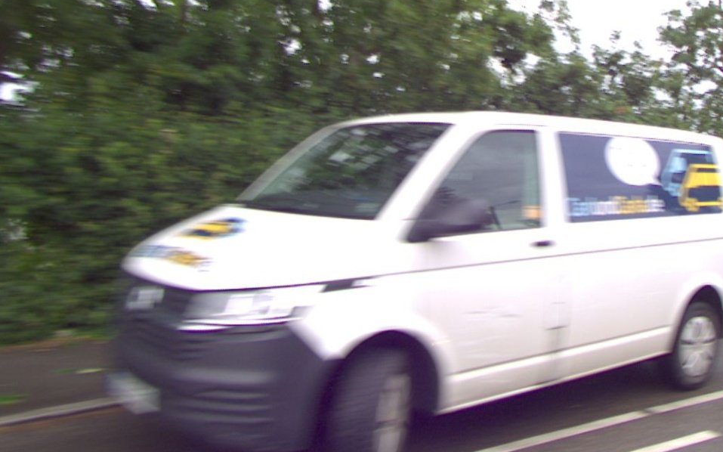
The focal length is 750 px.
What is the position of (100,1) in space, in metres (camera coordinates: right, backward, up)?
(-2.45, -7.55, 2.08)

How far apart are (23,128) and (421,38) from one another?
497 cm

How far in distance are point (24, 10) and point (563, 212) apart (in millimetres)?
5734

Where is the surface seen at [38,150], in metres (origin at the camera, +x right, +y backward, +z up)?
(-2.69, -6.85, 0.63)

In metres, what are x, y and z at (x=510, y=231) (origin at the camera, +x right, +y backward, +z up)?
(0.87, -4.25, -0.03)

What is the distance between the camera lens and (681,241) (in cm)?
523

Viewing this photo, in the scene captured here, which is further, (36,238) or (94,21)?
(94,21)

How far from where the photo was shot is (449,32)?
10999mm

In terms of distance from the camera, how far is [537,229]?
14.4 ft

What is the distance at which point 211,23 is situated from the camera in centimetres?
798

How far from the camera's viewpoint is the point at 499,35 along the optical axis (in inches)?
406

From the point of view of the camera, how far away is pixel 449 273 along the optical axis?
13.1 feet

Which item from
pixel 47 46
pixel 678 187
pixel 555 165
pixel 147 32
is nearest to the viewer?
pixel 555 165

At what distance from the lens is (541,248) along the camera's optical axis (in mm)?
4372

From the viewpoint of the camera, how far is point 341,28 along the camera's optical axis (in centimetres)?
987

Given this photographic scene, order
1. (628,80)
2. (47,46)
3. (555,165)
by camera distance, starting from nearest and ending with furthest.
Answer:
(555,165) → (47,46) → (628,80)

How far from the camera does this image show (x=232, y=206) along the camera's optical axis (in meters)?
4.53

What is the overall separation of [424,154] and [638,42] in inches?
343

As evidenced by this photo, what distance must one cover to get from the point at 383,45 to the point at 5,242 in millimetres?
5269

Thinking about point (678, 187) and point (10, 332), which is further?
point (10, 332)

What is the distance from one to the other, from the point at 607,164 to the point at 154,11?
5.69 m

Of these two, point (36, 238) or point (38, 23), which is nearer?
point (36, 238)

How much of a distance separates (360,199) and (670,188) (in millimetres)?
2551
